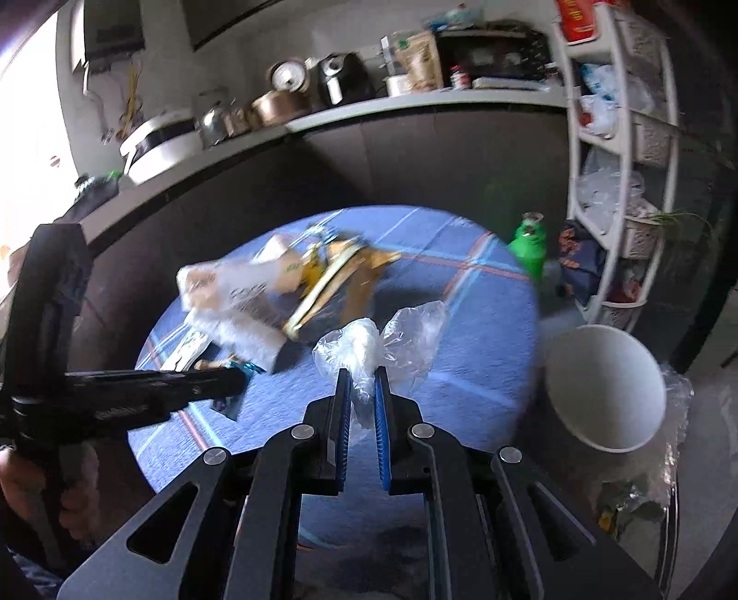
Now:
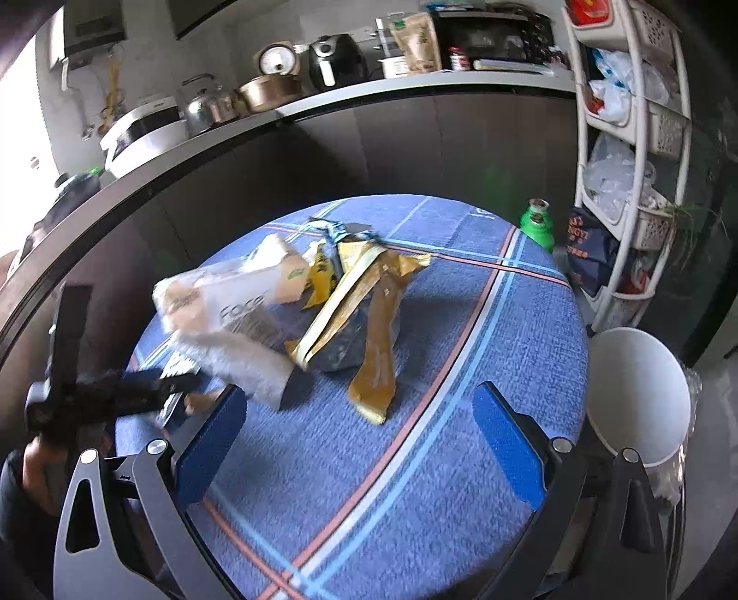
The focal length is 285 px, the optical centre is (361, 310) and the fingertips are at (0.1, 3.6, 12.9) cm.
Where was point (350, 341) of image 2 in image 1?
[332, 318]
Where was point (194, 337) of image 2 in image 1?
[207, 314]
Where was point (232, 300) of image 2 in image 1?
[240, 284]
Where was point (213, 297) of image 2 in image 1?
[225, 282]
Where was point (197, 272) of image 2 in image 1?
[213, 263]
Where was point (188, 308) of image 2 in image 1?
[205, 289]
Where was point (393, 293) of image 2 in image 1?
[368, 283]
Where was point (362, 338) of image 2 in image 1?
[340, 316]
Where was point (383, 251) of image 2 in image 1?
[361, 248]
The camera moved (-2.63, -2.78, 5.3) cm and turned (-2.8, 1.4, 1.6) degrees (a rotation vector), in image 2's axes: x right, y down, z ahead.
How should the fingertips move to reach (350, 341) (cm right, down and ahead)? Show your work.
Same point in image 1: (332, 318)
Lens distortion: small
Without the rotation = (332, 318) rotated by (2.8, -1.4, -1.6) degrees = (325, 305)
Shift in y = 305 - 341 = -36 px
Pixels from centre = 305 - 310 = -5 px
Depth = (focal length * move down - pixels from centre * move ahead) / shift = (285 * (-2.78) - (-5) * 5.3) / (-36) = (-792.3 - (-26.5)) / (-36) = -765.8 / (-36) = 21.3 cm
Right of the camera = (x - centre x) * depth / focal length = (350 - 361) * 21.3 / 285 = -0.8 cm
Down from the camera = (y - centre y) * depth / focal length = (341 - 310) * 21.3 / 285 = 2.3 cm
From the fingertips = (right, down, depth) - fingertips = (-0.8, 2.3, 21.3) - (0.1, 3.6, 12.9) = (-0.9, -1.3, 8.4) cm
Is that point where the fingertips would close? no
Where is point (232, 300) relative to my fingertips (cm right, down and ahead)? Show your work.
Same point in image 1: (240, 284)
Lens distortion: small
Without the rotation = (240, 284) rotated by (2.8, -1.4, -1.6) degrees = (230, 273)
Shift in y = 273 - 300 = -27 px
Pixels from centre = 273 - 310 = -37 px
Depth = (focal length * move down - pixels from centre * move ahead) / shift = (285 * (-2.78) - (-37) * 5.3) / (-27) = (-792.3 - (-196.1)) / (-27) = -596.2 / (-27) = 22.1 cm
Right of the camera ≈ -10.8 cm
Down from the camera ≈ -0.9 cm
From the fingertips = (right, down, depth) - fingertips = (-10.8, -0.9, 22.1) - (0.1, 3.6, 12.9) = (-10.9, -4.5, 9.2) cm
Is that point where the fingertips would close? no
